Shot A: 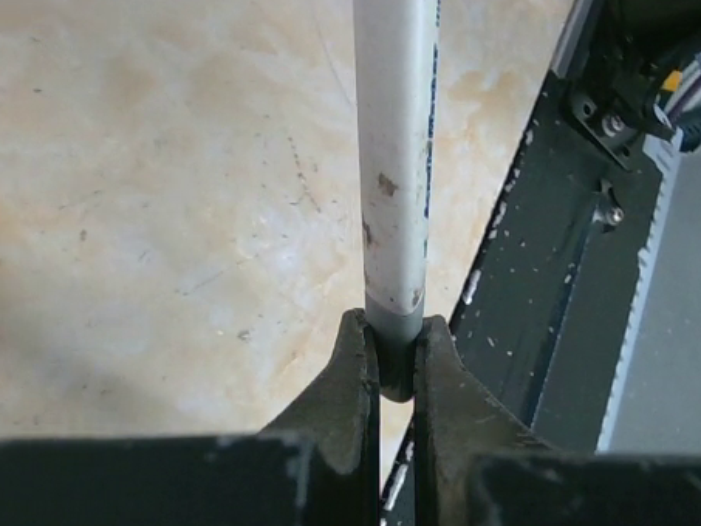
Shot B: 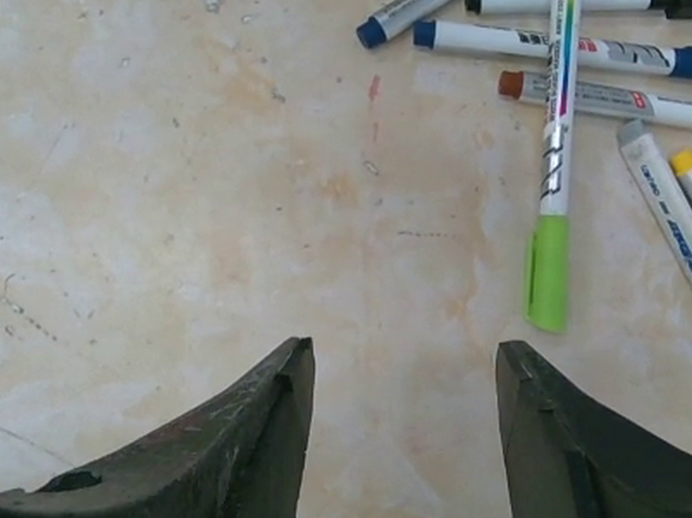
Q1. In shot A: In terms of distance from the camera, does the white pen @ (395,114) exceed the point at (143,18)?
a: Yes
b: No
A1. b

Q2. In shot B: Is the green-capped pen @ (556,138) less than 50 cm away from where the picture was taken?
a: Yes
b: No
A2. a

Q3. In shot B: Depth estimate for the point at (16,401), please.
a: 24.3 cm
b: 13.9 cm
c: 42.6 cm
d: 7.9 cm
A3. a

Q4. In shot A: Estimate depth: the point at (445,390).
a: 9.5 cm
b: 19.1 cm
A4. a

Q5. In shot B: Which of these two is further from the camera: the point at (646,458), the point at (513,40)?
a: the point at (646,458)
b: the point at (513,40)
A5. b

